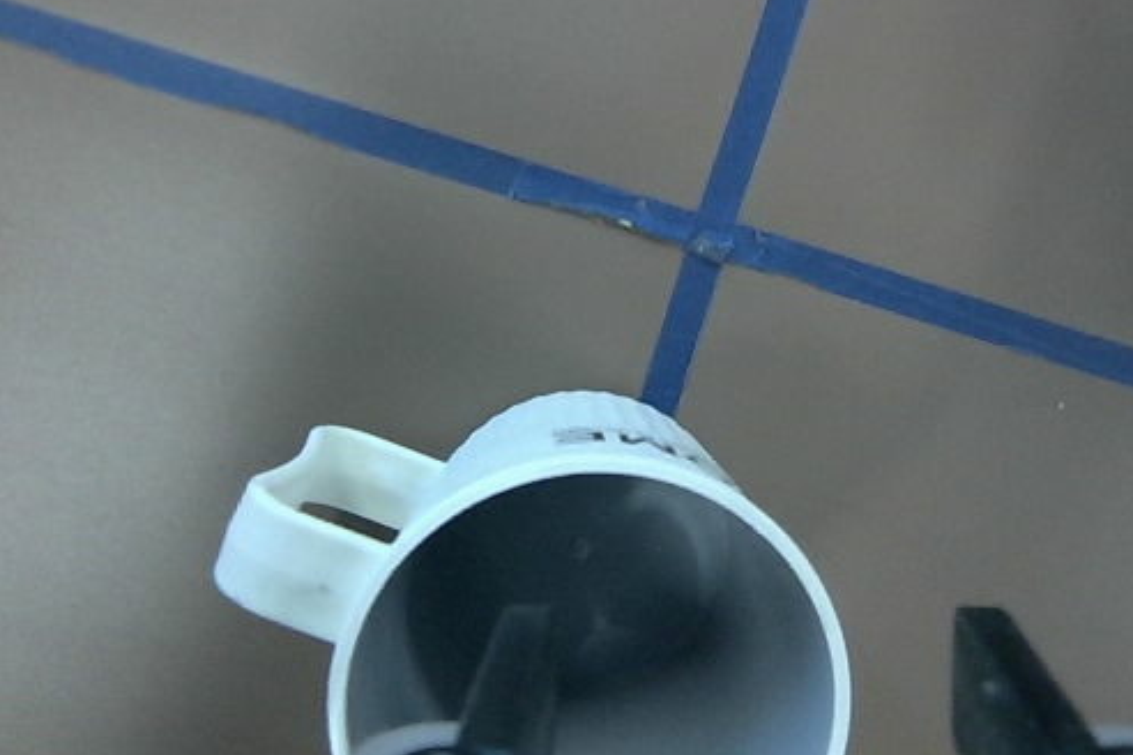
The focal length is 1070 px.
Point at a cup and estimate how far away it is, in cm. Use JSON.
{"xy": [581, 507], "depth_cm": 26.9}
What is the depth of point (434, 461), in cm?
26.7
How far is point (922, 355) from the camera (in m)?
0.29
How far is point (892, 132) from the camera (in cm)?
28.6
